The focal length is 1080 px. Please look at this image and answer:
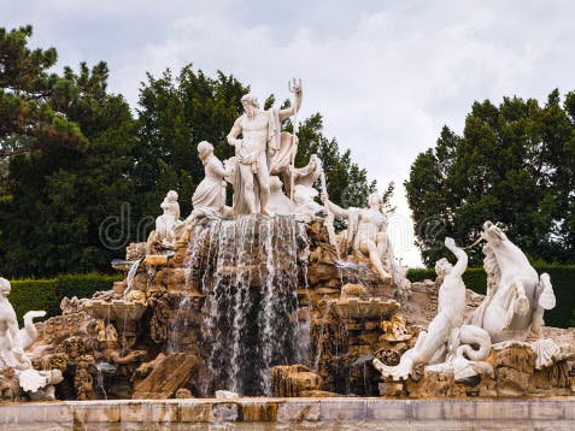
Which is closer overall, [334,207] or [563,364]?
[563,364]

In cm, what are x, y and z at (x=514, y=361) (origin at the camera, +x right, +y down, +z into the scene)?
(272, 176, 1299)

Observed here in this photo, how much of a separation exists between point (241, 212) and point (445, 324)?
756 centimetres

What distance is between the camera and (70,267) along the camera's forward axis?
111ft

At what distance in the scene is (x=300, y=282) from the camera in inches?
707

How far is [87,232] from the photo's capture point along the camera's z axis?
34.0 metres

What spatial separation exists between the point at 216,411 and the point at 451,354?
11.7ft

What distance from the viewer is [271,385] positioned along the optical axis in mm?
15826

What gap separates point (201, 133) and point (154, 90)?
475 centimetres

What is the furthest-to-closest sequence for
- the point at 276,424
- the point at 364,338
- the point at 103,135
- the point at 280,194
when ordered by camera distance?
1. the point at 103,135
2. the point at 280,194
3. the point at 364,338
4. the point at 276,424

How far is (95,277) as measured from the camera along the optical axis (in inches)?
989

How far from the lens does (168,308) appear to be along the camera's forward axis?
57.6 feet

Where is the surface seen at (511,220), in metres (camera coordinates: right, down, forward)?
(7.16, 0.17, 34.58)

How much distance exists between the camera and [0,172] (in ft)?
129

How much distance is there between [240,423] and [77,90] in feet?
76.7

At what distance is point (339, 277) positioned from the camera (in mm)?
17974

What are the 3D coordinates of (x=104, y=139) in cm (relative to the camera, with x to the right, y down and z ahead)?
(-584, -244, 3440)

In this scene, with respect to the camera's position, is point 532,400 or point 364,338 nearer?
point 532,400

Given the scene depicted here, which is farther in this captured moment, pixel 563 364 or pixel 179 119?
pixel 179 119

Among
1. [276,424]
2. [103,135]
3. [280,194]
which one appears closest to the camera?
[276,424]

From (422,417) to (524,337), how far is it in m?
2.88

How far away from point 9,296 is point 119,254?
9.98 m

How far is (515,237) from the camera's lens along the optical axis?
34.0m
